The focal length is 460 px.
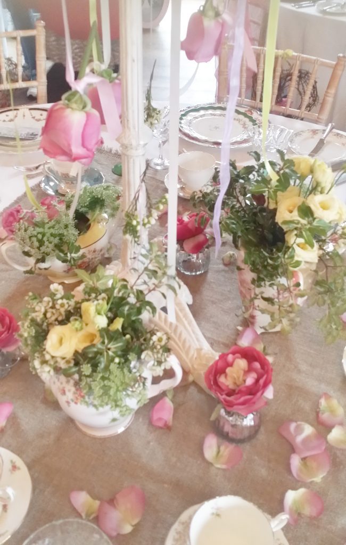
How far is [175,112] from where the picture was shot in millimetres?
533

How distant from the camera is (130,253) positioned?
0.74 meters

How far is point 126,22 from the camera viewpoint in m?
0.53

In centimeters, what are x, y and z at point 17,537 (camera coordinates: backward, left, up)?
(-55, 18, -31)

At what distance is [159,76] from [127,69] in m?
3.12

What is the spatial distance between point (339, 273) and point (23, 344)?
453 millimetres

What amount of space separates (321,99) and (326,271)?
179cm

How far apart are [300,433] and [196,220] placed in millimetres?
388

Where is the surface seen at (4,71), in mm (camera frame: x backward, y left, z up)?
(-1477, 536, 639)

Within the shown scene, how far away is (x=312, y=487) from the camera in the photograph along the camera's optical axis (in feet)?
1.99

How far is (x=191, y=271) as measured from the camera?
2.98ft

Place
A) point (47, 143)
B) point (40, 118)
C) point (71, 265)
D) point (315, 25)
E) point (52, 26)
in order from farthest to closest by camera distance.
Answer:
point (52, 26) > point (315, 25) > point (40, 118) > point (71, 265) > point (47, 143)

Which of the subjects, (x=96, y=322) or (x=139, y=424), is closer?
(x=96, y=322)

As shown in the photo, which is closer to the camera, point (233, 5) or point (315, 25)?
point (233, 5)

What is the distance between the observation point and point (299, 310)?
2.66 ft

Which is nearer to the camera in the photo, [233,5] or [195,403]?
[233,5]

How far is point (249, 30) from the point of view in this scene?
2.06 ft

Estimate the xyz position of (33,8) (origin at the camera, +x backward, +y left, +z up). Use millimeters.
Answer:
(-2992, 901, 1700)

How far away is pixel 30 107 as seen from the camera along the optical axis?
1265mm

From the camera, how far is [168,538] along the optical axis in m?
0.54

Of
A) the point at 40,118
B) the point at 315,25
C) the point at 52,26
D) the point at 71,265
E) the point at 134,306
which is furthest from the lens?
the point at 52,26

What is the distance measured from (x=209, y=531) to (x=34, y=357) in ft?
0.96

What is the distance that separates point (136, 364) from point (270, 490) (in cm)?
24
